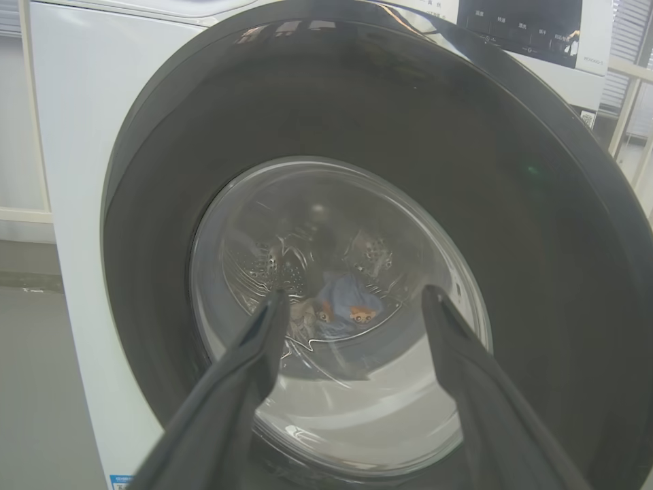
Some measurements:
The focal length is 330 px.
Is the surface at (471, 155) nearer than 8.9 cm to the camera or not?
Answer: No.
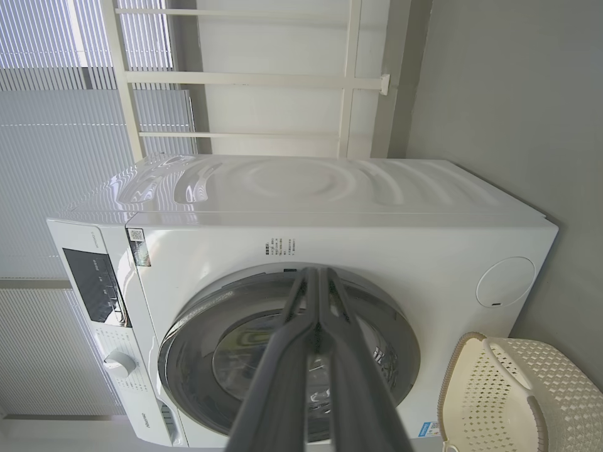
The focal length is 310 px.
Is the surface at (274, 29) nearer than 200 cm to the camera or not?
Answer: Yes.
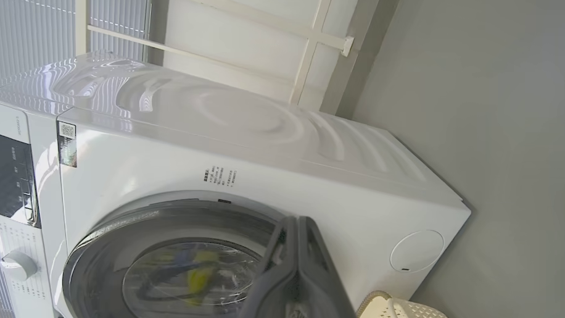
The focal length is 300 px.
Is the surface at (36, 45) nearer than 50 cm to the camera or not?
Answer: No.
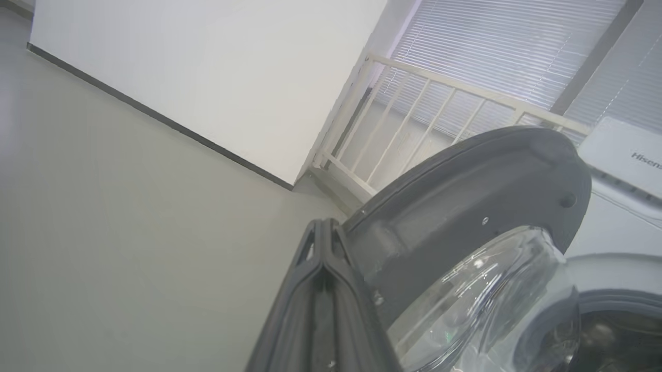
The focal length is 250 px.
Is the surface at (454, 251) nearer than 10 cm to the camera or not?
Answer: No.
